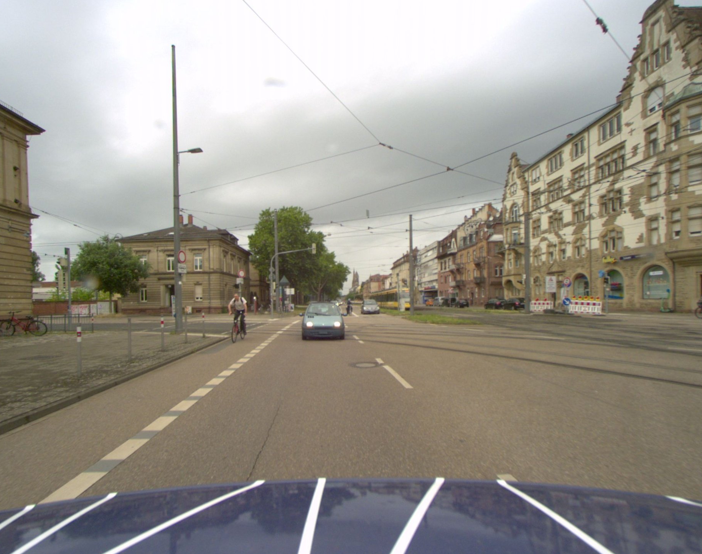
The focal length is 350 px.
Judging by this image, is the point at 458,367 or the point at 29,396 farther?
the point at 458,367

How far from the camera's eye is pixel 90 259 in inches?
1324

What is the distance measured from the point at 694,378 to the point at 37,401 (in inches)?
471

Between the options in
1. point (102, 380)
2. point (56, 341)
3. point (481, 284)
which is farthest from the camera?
point (481, 284)

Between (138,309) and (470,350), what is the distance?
4431cm

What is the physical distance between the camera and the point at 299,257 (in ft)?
184

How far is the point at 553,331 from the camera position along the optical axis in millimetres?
16543

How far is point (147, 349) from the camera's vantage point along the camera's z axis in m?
11.0

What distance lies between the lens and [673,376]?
7.20 meters

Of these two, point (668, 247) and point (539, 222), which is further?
point (539, 222)

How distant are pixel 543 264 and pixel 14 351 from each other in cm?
4959

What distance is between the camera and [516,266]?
49953 millimetres

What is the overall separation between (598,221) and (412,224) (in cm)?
1986

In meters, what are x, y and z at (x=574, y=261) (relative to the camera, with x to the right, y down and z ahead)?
(23.74, -1.48, 40.00)

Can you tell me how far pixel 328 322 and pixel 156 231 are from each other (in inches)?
1680

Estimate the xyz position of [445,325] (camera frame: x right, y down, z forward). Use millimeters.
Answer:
(5234, 2827, 20281)

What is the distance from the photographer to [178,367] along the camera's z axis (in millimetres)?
8537

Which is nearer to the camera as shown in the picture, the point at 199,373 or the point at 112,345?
the point at 199,373

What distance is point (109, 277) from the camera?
35.2 metres

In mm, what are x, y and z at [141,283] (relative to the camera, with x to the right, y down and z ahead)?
(-27001, 837, 42668)

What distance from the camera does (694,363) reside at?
8.70 meters

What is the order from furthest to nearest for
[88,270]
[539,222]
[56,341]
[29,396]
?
[539,222]
[88,270]
[56,341]
[29,396]

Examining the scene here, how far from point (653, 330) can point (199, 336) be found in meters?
20.3
